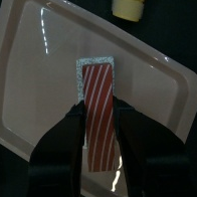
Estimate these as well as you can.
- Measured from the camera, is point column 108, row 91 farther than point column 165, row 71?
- nope
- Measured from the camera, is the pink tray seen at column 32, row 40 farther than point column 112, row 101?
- yep
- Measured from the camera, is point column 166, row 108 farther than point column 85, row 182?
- nope
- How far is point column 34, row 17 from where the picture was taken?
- around 16.2 cm
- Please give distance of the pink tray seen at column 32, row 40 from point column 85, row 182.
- around 13.8 cm
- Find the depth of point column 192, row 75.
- around 15.2 cm
